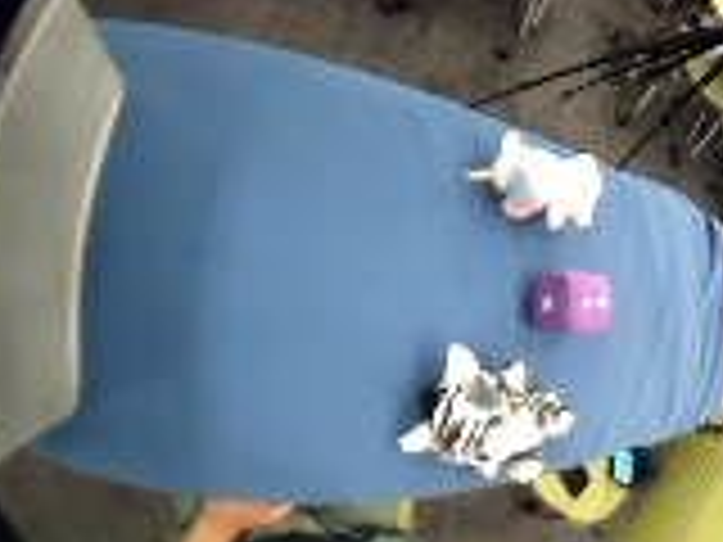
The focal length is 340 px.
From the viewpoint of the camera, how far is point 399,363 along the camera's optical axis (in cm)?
34.7

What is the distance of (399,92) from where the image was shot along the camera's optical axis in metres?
0.367

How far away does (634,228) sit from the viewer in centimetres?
43.5

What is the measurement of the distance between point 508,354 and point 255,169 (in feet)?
1.118

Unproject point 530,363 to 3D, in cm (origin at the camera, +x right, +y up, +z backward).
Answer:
(20.5, -11.7, -37.8)

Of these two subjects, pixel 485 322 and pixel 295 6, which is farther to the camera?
pixel 295 6

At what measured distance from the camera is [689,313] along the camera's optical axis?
1.461ft

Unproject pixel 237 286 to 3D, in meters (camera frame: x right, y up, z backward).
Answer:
(-0.117, -0.014, -0.327)

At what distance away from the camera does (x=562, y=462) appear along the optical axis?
37.8 centimetres

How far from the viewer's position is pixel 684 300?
44.6cm

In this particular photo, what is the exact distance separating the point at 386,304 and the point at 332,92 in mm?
232

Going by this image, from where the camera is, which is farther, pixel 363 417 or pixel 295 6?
pixel 295 6

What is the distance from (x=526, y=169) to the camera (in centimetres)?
33.3

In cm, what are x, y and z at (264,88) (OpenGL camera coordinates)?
(-11.1, 18.7, -34.2)

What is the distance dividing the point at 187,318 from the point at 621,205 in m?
0.599

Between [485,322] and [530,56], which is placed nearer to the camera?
[485,322]

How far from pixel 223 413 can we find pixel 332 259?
181 millimetres

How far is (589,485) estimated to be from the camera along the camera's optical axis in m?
0.735

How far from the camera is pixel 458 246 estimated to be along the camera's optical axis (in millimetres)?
367

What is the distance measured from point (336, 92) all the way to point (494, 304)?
0.296 meters

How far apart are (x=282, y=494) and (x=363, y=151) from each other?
36.2cm
